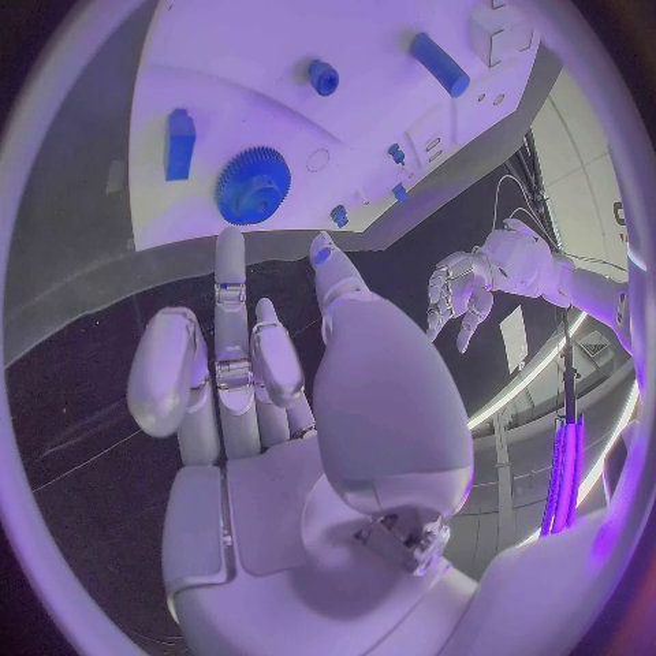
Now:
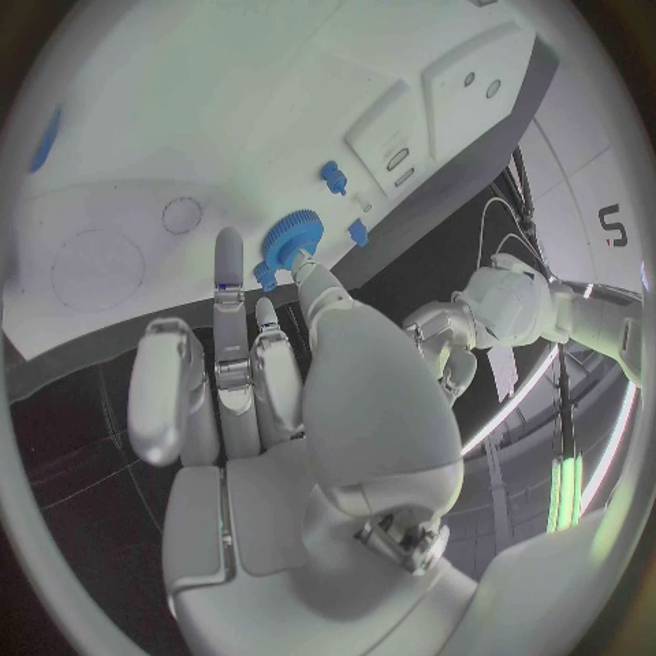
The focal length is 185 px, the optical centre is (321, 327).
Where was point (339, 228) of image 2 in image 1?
[387, 189]
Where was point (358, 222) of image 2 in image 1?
[400, 185]
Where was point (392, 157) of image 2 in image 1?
[430, 143]
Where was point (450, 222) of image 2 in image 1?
[469, 194]
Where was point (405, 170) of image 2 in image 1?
[436, 151]
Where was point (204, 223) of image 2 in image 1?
[325, 167]
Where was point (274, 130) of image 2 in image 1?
[377, 124]
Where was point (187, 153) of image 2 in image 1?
[349, 128]
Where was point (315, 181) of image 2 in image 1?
[384, 154]
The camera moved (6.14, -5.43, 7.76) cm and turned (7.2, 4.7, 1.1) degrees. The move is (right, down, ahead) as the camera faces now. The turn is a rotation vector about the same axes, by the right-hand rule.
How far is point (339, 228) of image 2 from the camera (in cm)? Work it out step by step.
Same point in image 1: (387, 189)
Lens distortion: too large to triangulate
Estimated depth ≈ 21.2 cm
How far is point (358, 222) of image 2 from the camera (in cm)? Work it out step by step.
Same point in image 1: (400, 185)
Lens distortion: too large to triangulate
Estimated depth ≈ 21.5 cm
